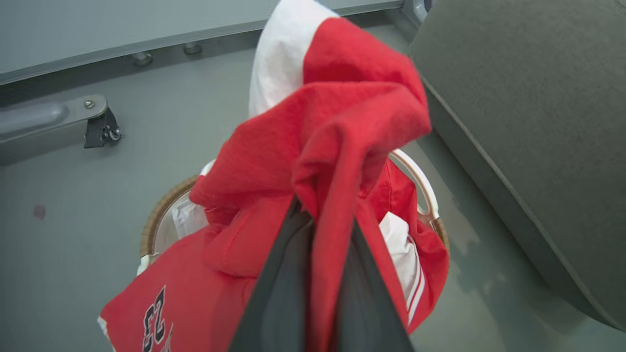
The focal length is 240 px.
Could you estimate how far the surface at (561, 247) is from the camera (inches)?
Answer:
12.2 in
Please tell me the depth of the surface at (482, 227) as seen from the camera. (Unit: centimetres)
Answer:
44.4 cm
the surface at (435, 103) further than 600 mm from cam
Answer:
no
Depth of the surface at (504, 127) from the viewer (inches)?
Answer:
13.0 in
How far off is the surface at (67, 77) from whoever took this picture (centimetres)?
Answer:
46.3 cm
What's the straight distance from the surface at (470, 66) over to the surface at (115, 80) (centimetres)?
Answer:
65.4 cm
